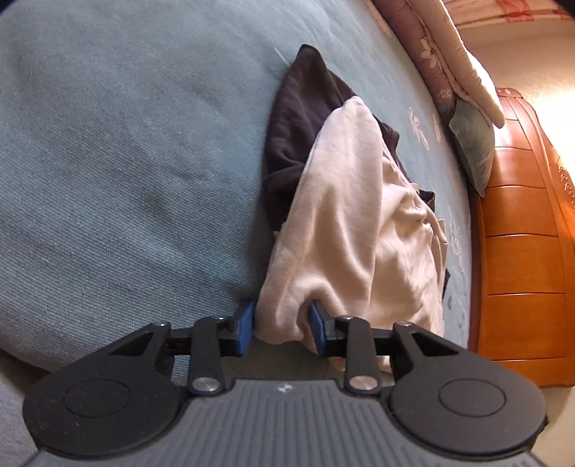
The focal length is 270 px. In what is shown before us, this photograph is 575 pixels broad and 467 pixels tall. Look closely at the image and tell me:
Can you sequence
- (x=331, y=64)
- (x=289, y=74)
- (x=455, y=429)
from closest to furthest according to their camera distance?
1. (x=455, y=429)
2. (x=289, y=74)
3. (x=331, y=64)

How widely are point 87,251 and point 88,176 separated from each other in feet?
0.121

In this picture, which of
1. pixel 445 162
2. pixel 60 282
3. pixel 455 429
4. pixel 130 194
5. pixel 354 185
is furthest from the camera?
pixel 445 162

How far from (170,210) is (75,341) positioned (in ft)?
0.281

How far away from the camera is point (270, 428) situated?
4.5 centimetres

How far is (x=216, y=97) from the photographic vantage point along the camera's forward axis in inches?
6.15

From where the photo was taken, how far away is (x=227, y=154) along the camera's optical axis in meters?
0.161

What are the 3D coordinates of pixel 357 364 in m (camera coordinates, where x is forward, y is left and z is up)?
(0.068, -0.021, -0.035)

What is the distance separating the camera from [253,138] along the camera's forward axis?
176 mm

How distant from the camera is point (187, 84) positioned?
141mm

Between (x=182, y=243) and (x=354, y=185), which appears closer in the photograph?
(x=182, y=243)

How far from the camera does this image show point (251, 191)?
171mm

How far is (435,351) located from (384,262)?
0.493 feet

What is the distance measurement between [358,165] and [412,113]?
469mm

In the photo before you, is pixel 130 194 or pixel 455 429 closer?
pixel 455 429

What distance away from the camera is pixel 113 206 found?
0.112 meters

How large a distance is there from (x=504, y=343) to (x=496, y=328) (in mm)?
73

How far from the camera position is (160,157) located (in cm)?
13.1

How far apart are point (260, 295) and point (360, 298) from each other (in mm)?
60

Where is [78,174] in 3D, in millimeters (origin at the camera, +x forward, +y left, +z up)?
(98, 100, 33)

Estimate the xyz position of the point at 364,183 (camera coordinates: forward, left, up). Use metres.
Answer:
(0.168, -0.053, 0.039)

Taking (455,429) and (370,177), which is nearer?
(455,429)

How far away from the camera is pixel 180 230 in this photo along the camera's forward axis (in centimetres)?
13.9
